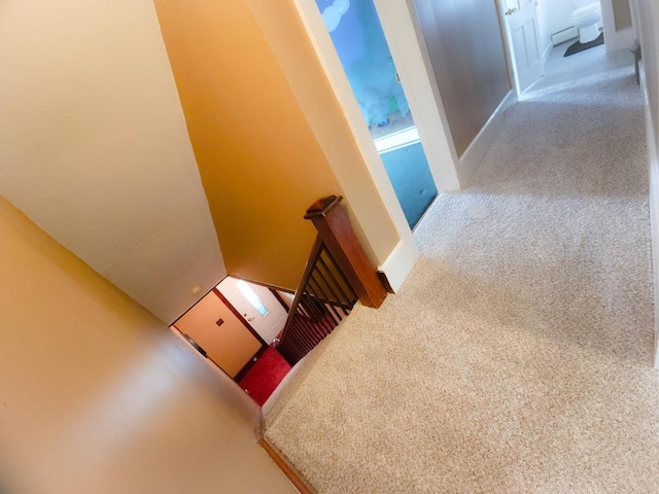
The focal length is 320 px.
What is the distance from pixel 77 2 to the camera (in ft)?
4.08

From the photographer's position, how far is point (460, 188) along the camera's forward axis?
8.43 feet

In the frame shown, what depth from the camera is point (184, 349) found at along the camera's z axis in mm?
2676

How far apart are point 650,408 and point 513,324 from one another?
50 cm

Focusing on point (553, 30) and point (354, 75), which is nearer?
point (354, 75)

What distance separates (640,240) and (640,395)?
0.77 m

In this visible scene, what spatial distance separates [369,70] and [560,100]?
91.5 inches

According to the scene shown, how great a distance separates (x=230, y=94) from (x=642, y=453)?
2.17m

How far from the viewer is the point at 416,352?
1606 millimetres

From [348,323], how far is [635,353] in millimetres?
1290

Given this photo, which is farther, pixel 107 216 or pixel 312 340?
pixel 312 340

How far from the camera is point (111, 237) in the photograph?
221 cm

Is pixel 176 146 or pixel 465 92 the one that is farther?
pixel 465 92

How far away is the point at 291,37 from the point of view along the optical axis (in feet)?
4.85

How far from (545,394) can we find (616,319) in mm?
434

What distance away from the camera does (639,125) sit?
217cm

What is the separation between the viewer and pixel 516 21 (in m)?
3.67

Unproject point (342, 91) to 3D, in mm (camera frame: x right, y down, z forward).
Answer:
(68, -819, 1696)

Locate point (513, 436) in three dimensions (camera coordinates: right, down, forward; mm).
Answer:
(662, 685, 1164)

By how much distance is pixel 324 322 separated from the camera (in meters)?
2.57

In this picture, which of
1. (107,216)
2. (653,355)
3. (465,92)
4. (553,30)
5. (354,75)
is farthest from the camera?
(553,30)

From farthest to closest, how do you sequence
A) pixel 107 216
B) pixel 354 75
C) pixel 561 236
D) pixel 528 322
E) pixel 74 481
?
1. pixel 354 75
2. pixel 107 216
3. pixel 561 236
4. pixel 528 322
5. pixel 74 481

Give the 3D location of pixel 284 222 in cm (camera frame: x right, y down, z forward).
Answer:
(-33, -18, 238)
